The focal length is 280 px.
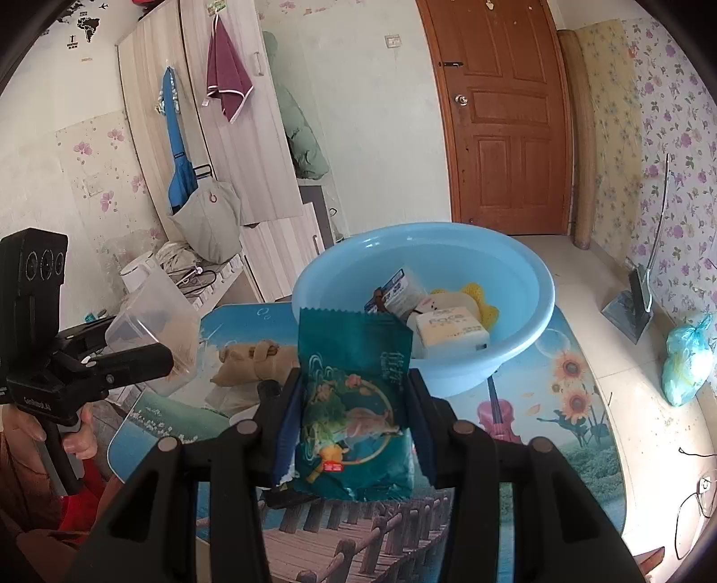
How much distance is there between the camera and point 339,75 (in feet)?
3.723

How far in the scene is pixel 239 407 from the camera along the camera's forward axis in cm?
24.3

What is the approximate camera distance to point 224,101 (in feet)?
2.142

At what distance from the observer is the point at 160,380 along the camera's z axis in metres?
0.127

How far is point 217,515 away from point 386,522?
171mm

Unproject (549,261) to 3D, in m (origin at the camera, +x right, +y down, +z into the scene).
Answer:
(1.123, -0.237, 1.290)

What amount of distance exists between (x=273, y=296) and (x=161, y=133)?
3.046 ft

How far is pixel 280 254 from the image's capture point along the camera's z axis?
3.782 ft

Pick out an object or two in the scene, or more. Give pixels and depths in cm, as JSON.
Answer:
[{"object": "teal packet", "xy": [354, 404], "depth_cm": 10.0}, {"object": "plush toy", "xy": [251, 363], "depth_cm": 27.0}, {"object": "blue basin", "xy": [529, 323], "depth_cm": 16.9}, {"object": "white tissue pack", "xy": [451, 330], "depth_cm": 18.7}]

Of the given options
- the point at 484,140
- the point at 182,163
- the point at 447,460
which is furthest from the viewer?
the point at 484,140

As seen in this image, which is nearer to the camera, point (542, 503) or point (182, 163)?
point (542, 503)

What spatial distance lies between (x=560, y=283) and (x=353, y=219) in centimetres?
128.5

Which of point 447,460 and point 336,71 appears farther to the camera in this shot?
point 336,71

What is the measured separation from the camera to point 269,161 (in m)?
0.831

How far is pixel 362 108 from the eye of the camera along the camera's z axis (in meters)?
1.255

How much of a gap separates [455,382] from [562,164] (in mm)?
1853

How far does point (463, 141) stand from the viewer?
4.224 ft

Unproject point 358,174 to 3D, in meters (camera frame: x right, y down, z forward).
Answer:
(0.018, -0.762, 1.510)
